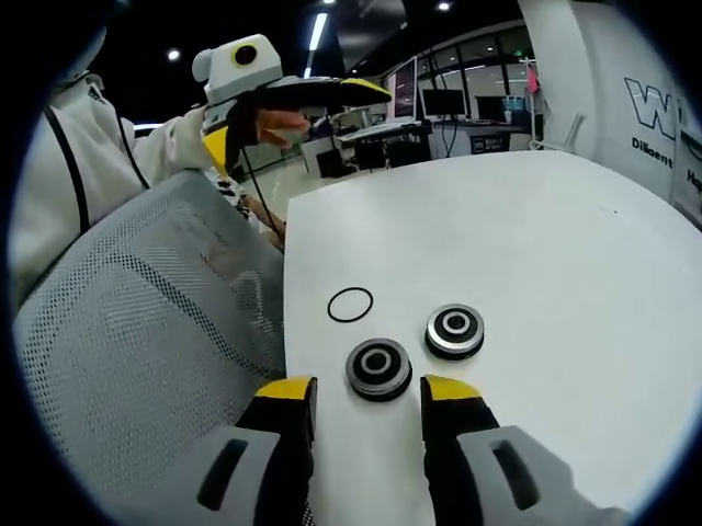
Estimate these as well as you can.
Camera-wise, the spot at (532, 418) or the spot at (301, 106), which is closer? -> the spot at (532, 418)
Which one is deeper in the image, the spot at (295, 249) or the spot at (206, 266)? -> the spot at (295, 249)
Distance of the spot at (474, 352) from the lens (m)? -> 0.139 m
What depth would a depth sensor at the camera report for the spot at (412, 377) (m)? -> 0.145 m
